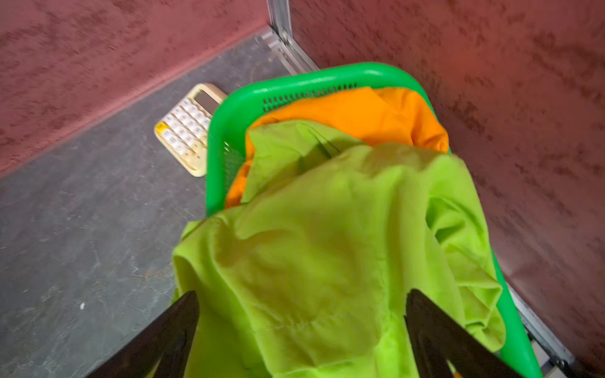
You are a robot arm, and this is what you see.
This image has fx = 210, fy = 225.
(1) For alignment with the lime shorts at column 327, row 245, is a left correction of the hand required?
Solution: No
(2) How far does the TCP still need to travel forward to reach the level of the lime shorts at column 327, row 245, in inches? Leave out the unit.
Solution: 2.2
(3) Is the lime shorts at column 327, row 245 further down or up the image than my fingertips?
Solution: Up
